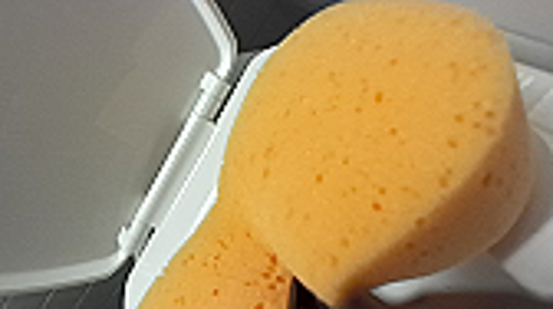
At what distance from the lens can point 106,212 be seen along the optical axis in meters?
0.295

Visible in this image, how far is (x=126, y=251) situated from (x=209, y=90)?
193 mm

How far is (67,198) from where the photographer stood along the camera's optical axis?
27.3 cm

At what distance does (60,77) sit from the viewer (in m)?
0.233

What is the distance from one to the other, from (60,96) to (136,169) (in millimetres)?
91

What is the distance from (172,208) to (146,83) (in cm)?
12.5

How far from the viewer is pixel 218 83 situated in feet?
0.926

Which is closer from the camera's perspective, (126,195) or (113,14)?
(113,14)

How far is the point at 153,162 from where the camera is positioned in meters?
0.296

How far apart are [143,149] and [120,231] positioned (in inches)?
3.83

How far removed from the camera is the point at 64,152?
0.842 feet

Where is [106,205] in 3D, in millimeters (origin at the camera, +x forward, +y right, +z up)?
(292, -165, -49)

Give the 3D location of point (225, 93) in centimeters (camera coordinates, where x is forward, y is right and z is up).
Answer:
(28.6, -4.3, 6.3)

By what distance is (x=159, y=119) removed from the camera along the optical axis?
0.926 feet

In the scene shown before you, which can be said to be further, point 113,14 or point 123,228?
point 123,228

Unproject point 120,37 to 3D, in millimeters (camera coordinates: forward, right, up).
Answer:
(239, -124, 100)

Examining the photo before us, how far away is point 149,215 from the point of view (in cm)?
29.8

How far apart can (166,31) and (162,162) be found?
128mm

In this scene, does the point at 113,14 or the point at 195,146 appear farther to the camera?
the point at 195,146

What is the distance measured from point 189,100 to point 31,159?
145 mm

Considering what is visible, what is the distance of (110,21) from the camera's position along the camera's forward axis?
23.1 centimetres
